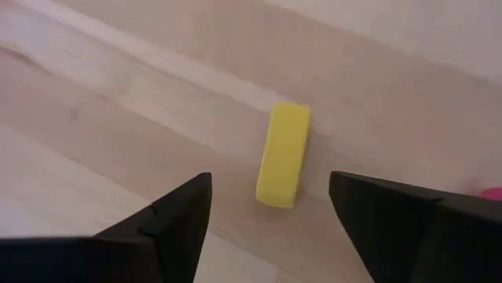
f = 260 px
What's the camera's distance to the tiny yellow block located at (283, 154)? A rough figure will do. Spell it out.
Fourteen centimetres
